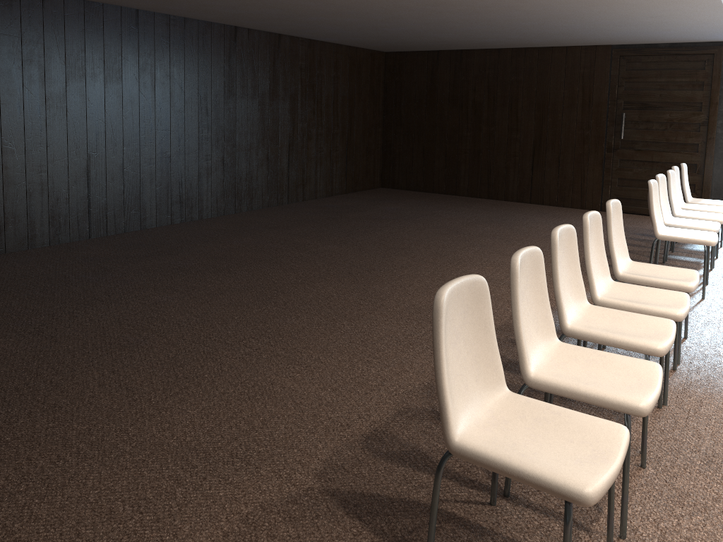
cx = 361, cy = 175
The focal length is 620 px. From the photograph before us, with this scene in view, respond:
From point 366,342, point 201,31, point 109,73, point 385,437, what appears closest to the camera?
point 385,437

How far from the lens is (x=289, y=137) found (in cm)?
909

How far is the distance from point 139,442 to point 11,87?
4.31 metres

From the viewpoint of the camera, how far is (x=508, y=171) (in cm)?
1002

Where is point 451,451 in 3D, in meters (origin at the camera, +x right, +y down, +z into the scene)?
(0.27, 0.82, 1.83)

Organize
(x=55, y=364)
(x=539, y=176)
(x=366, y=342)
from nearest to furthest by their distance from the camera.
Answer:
1. (x=55, y=364)
2. (x=366, y=342)
3. (x=539, y=176)

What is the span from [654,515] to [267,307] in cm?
283

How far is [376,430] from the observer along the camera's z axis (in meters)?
2.80

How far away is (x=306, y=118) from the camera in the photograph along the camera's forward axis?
9384 millimetres

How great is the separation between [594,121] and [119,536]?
8571mm

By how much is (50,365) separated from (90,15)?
4113mm

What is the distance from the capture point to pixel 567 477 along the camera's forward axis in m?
1.66

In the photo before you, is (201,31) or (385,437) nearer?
(385,437)

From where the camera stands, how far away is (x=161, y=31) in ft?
23.2

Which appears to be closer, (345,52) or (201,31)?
(201,31)

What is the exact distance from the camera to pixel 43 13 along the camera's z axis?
5925 mm

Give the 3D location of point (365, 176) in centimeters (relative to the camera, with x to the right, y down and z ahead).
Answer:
(7, 1, 1090)

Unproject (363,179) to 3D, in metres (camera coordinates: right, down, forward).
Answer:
(0.03, 0.07, 10.85)

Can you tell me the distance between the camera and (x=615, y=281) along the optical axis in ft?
12.5

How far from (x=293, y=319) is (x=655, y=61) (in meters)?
6.98

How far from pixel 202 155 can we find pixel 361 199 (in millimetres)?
2967

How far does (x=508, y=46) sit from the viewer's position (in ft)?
31.5

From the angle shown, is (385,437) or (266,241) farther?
(266,241)
